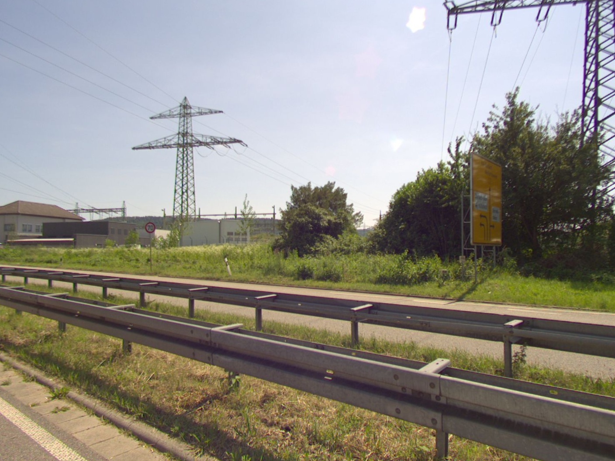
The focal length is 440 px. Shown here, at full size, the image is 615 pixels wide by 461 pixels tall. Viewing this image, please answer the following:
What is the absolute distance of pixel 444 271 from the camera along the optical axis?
63.5 ft

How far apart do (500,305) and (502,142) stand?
12.0m

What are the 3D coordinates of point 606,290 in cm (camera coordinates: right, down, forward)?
(1071, 208, 1577)

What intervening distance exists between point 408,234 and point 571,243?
861 centimetres

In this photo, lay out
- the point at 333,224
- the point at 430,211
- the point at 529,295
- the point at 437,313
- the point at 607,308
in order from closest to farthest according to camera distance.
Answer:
the point at 437,313, the point at 607,308, the point at 529,295, the point at 430,211, the point at 333,224

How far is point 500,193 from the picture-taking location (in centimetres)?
1881

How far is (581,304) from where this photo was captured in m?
13.1

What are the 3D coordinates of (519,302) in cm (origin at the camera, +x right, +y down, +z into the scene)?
(677, 223, 1397)

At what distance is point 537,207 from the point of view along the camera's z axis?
76.0 ft

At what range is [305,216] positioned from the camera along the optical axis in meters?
32.4

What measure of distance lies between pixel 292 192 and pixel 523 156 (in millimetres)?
19113

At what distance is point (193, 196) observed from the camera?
219ft

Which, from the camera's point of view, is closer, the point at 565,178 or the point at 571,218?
the point at 565,178

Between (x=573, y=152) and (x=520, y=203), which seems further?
(x=520, y=203)

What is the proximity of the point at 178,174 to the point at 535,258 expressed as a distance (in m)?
53.6

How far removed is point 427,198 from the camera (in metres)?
25.1

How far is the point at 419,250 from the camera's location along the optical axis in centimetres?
2441

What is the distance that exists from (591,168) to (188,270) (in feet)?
76.1

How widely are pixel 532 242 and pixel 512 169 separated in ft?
16.9

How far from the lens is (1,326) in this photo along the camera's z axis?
7284mm

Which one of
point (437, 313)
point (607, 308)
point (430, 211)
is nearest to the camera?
point (437, 313)

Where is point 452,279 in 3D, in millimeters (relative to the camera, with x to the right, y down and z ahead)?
(5875, 1948, 17789)

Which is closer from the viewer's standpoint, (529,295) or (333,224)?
(529,295)
